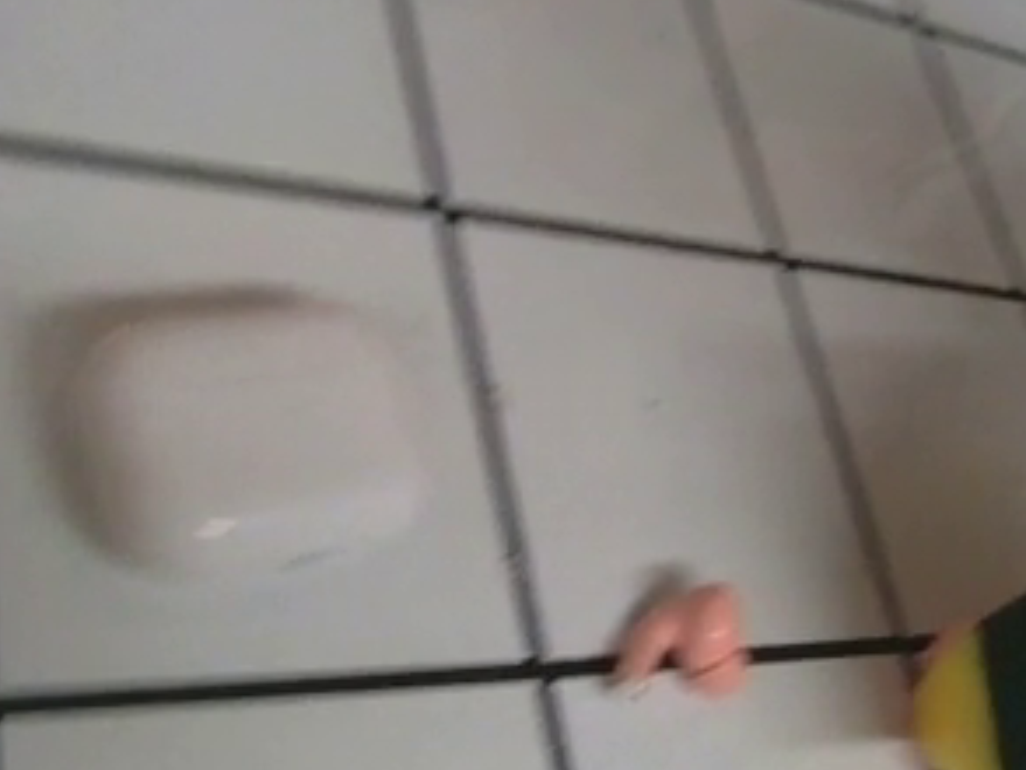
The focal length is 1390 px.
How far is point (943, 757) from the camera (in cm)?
28.1
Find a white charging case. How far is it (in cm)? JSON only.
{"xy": [246, 418], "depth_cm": 22.8}
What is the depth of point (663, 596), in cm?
28.1
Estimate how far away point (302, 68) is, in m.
0.292
